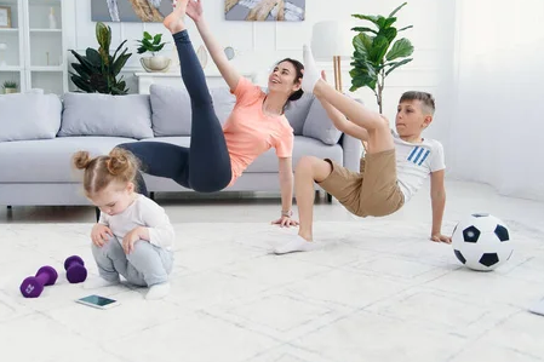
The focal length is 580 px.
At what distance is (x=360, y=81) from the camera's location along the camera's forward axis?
4667mm

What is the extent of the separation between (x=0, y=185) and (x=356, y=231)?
78.7 inches

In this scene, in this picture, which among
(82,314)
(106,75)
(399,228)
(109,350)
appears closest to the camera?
(109,350)

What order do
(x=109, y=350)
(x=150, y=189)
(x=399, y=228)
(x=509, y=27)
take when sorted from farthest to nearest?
1. (x=509, y=27)
2. (x=150, y=189)
3. (x=399, y=228)
4. (x=109, y=350)

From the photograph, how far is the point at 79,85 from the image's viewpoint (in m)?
5.61

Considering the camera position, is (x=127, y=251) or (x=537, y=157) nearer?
(x=127, y=251)

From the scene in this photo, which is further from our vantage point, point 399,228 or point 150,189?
point 150,189

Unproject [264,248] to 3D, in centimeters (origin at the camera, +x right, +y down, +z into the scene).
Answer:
(-3, 30, 257)

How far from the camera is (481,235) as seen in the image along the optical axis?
85.7 inches

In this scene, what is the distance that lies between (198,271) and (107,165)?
2.06 feet

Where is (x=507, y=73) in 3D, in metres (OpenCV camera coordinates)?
(1.82, -0.84, 4.61)

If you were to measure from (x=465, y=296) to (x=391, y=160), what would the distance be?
698mm

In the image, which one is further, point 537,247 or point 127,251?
point 537,247

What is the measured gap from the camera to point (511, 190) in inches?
172

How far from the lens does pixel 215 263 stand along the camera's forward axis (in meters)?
2.31

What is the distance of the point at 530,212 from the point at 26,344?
3.10 metres

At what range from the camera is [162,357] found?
1.39 meters

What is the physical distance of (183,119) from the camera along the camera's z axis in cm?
421

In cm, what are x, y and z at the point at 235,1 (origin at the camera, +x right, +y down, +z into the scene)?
(-37, -184, 593)

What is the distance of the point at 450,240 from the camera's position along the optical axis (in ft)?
9.02

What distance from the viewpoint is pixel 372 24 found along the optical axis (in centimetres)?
613

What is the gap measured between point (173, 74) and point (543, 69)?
3.19 meters

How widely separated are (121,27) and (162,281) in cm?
455
